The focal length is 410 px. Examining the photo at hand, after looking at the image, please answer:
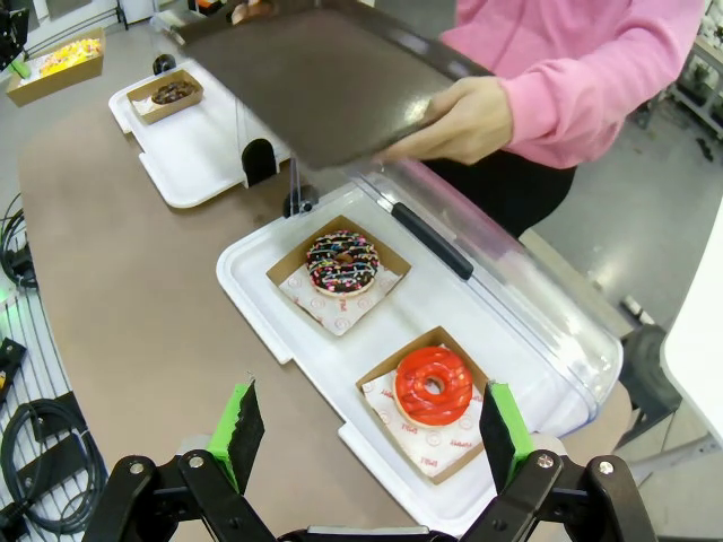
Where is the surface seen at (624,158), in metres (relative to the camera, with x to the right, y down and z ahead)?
(1.816, -0.840, 2.346)

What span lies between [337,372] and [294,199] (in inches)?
9.20

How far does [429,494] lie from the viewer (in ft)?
1.297

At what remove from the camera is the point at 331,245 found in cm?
53.1

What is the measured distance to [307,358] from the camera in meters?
0.478

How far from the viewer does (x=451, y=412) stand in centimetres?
42.9

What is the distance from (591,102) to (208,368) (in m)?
0.541

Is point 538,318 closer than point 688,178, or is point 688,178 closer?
point 538,318

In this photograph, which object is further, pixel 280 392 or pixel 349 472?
pixel 280 392

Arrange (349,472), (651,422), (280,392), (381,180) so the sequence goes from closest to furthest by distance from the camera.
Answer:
(349,472)
(280,392)
(381,180)
(651,422)

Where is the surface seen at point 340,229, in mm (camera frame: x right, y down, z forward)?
(-29, -68, 555)

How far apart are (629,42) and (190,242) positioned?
0.672m

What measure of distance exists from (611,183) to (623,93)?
219.7cm

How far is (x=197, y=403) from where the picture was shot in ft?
1.450

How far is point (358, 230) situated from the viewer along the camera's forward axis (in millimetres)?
555

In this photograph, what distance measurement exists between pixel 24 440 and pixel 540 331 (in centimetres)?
84.7

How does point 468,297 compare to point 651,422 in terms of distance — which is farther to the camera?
point 651,422

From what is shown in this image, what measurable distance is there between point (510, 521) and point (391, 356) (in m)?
0.398

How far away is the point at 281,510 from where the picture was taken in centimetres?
38.7

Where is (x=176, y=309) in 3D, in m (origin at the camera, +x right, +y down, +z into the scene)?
(-0.246, 0.040, 0.504)

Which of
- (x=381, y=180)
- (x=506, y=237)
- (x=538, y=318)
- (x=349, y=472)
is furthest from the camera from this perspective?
(x=381, y=180)

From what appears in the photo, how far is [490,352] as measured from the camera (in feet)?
1.659

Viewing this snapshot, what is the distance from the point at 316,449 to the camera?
42.8 centimetres
